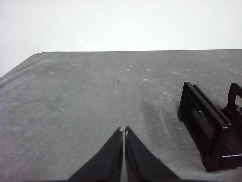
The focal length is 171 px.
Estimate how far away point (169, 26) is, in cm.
67.9
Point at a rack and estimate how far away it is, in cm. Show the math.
Position in the image: (211, 127)
Edge pixels: (209, 99), (209, 171)
Span in the image = 171 - 99 = 72 px
Physical span ~ 10.0 cm
Depth = focal length * physical span / span in the image = 171 * 10.0 / 72 = 23.8 cm
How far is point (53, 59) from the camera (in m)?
0.65
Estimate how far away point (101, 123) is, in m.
0.33
